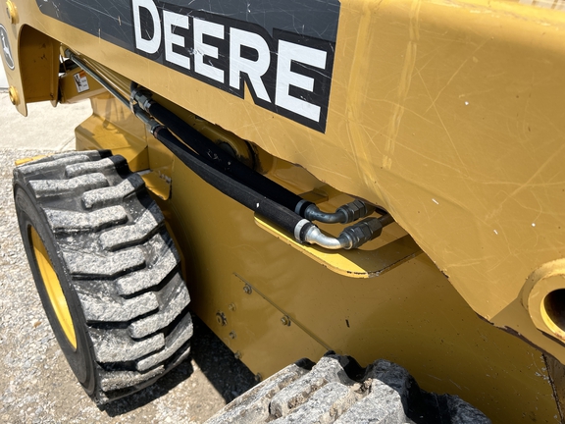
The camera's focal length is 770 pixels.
### The yellow wheel rim at (53,288) length in metres? Roughly is fine.
Measured end to end, the yellow wheel rim at (53,288) is approximately 0.4 m.

### I want to know how far the black hydraulic hose at (227,160) is from the camera. Answer in metres. Roughly is fine.
Along the camera's viewing axis, the black hydraulic hose at (227,160) is 1.7 m out.

### between the black rubber tire at (106,269) and the metal hose fitting at (339,213) which is further from camera
From the camera's viewpoint, the farther of the black rubber tire at (106,269) and the metal hose fitting at (339,213) is the black rubber tire.

### Is the breadth of the black hydraulic hose at (227,160) smaller than 0.025 m?
no

